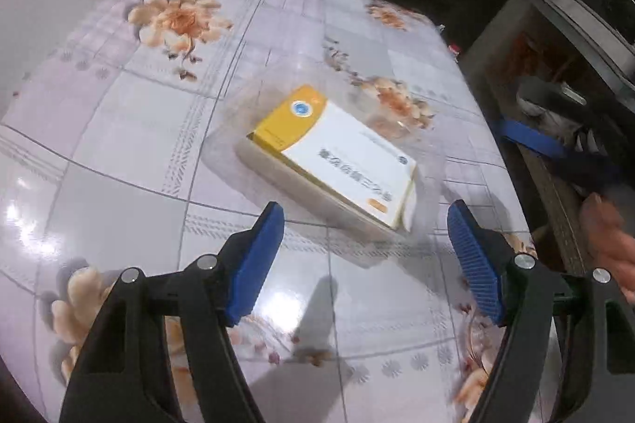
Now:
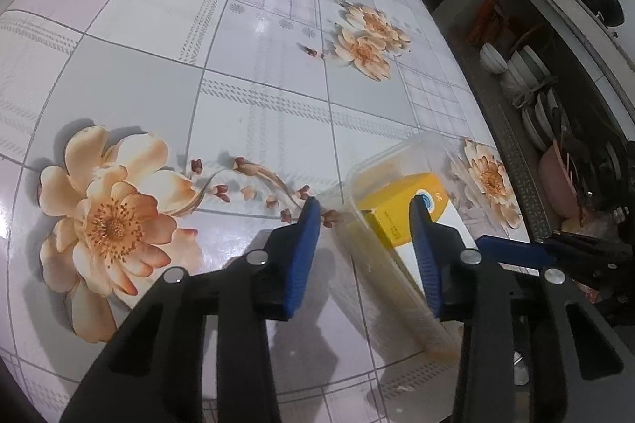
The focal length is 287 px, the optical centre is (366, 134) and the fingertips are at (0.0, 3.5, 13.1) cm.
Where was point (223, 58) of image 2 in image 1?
[209, 184]
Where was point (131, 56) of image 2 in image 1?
[114, 189]
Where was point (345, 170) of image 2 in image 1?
[342, 309]
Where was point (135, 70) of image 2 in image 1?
[121, 206]
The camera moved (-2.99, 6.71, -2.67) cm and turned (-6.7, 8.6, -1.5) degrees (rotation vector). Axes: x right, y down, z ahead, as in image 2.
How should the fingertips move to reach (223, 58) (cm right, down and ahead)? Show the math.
In image 1: (209, 184)
Lens distortion: too large to triangulate
Estimated depth ≈ 18.3 cm
Right of the camera ≈ -10.3 cm
Down from the camera ≈ -5.5 cm
Offset = (right, down, depth) − fingertips = (-10.3, -5.5, 18.3) − (0.0, 3.5, 13.1) = (-10.3, -9.0, 5.2) cm
Between the fingers? no
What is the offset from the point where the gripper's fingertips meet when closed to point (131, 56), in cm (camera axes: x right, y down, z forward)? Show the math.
In image 1: (114, 189)
Lens distortion: too large to triangulate
Estimated depth ≈ 13.3 cm
Right of the camera ≈ -15.2 cm
Down from the camera ≈ -5.0 cm
Offset = (right, down, depth) − fingertips = (-15.2, -5.0, 13.3) − (0.0, 3.5, 13.1) = (-15.2, -8.5, 0.2) cm
Between the fingers? no
